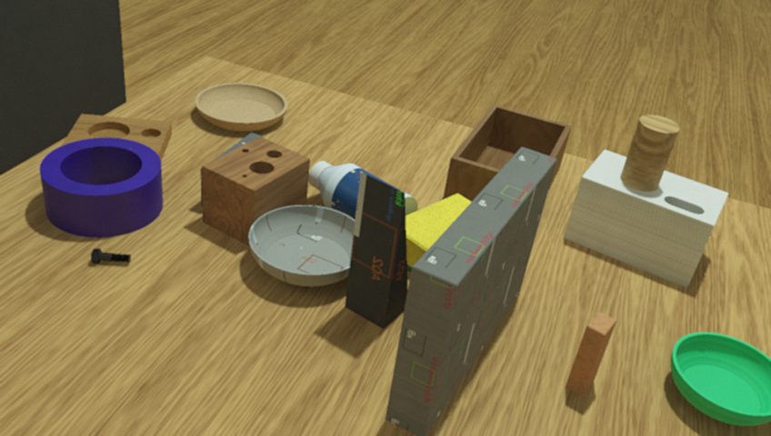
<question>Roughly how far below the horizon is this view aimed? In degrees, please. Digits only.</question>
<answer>33</answer>
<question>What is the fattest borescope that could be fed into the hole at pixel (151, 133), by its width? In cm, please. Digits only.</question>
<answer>2</answer>
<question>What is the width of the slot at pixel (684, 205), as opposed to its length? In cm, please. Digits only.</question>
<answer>2</answer>
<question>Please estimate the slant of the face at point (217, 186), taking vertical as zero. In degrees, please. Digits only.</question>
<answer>0</answer>
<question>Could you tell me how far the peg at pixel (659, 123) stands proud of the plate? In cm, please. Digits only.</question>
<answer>7</answer>
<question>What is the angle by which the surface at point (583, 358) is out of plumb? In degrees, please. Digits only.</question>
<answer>0</answer>
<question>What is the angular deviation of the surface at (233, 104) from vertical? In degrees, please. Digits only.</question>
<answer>89</answer>
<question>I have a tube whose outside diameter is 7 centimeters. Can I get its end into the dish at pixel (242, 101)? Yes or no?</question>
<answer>Yes.</answer>
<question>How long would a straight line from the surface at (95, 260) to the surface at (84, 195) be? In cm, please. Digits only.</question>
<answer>6</answer>
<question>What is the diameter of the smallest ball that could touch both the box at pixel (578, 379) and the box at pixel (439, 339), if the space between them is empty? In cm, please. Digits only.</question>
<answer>8</answer>
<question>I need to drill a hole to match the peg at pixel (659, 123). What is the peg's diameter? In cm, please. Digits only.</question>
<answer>4</answer>
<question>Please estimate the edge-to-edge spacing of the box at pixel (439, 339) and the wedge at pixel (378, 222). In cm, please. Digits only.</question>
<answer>5</answer>
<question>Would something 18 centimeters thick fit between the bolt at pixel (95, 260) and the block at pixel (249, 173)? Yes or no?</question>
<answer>No.</answer>
